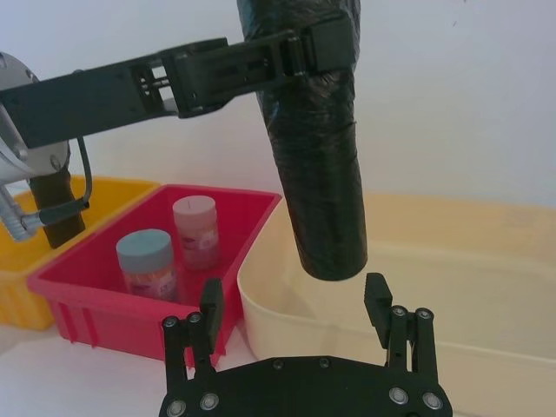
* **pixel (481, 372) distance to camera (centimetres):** 21.7
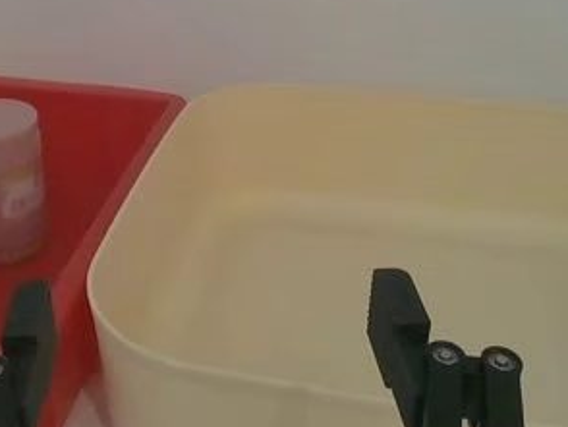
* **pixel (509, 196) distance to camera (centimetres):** 48.1
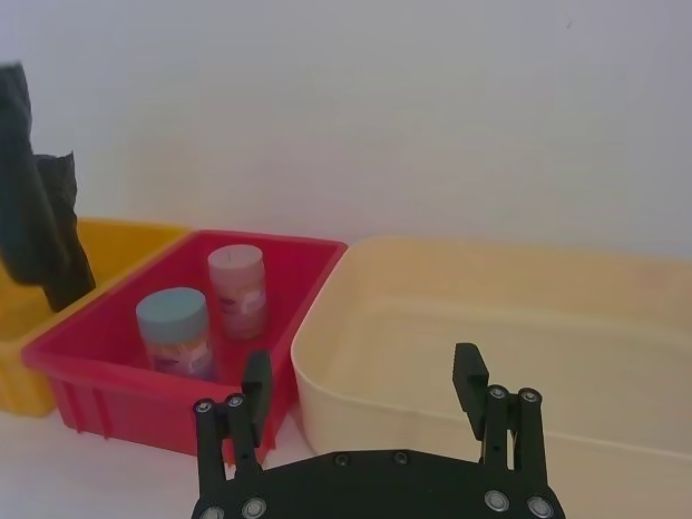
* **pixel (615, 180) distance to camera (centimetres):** 45.8
